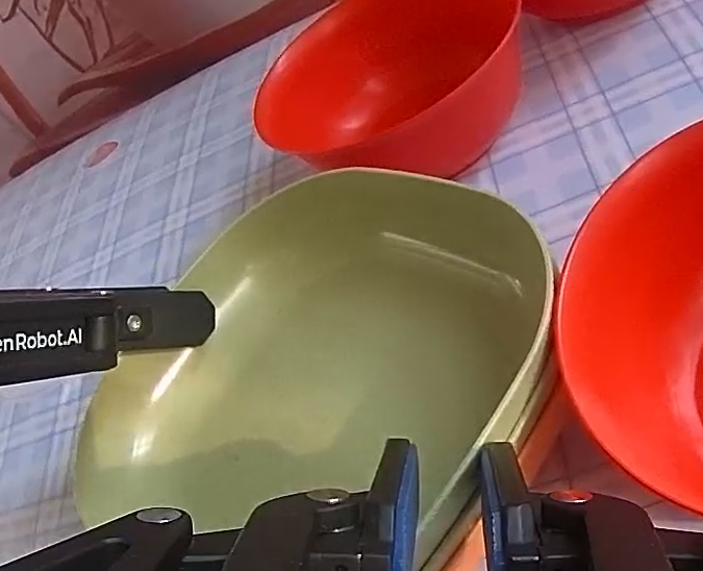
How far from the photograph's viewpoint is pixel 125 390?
0.215 meters

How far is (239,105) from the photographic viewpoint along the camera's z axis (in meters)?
0.437

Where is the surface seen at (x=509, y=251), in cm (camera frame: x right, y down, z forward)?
(3.9, -0.8, 19.2)

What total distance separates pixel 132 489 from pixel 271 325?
0.064 m

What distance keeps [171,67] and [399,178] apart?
0.459 meters

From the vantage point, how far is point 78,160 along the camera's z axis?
51.6cm

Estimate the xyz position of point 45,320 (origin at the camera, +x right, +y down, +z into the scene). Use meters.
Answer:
(-0.074, 0.008, 0.179)

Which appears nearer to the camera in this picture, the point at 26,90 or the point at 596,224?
the point at 596,224

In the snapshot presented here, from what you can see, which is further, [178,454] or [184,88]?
[184,88]

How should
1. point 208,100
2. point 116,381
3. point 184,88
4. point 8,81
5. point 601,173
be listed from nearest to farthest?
point 116,381, point 601,173, point 208,100, point 184,88, point 8,81

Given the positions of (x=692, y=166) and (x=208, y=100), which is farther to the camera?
(x=208, y=100)

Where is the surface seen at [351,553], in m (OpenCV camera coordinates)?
(0.000, 0.032, 0.092)

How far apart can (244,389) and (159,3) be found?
44.2 cm

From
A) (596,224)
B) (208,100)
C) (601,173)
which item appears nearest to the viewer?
(596,224)

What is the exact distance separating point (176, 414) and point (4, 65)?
50.5 centimetres

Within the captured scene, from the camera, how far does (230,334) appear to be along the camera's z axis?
0.234m

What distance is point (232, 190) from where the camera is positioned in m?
0.381

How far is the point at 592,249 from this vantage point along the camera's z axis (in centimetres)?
18.7

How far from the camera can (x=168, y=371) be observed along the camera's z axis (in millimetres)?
224

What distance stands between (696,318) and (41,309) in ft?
0.555

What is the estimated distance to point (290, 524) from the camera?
9.3 centimetres

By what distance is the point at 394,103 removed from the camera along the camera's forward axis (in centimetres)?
34.4

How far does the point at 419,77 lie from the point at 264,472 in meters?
0.201
